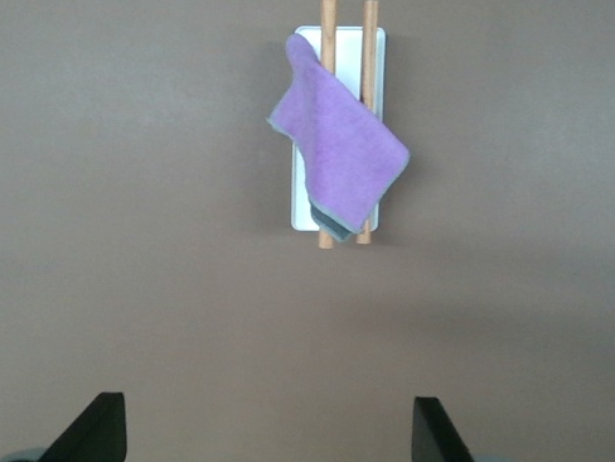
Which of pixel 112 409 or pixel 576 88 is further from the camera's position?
pixel 576 88

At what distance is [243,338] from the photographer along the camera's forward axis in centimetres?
63.3

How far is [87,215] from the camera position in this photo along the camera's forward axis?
612 mm

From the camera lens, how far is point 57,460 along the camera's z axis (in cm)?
11.4

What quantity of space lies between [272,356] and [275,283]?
9.8 centimetres

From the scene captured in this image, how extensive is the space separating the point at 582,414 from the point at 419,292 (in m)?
0.277

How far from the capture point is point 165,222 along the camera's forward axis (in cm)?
61.3

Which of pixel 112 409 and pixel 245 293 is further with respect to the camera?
pixel 245 293

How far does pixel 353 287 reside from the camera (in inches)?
24.48

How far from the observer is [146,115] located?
1.954 ft

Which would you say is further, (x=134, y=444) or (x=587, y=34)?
(x=134, y=444)

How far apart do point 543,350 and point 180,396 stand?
48.0 centimetres

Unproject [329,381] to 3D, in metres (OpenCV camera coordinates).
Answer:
(0.029, 0.198, 0.639)

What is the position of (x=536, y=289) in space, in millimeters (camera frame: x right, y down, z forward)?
(290, 75, 619)

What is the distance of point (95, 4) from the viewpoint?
0.578 m

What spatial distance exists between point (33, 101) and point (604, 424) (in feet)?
2.760

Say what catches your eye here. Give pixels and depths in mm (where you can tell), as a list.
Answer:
- towel [338,145]: 471 mm
- rack [303,195]

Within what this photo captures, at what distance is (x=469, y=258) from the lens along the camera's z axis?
615 millimetres
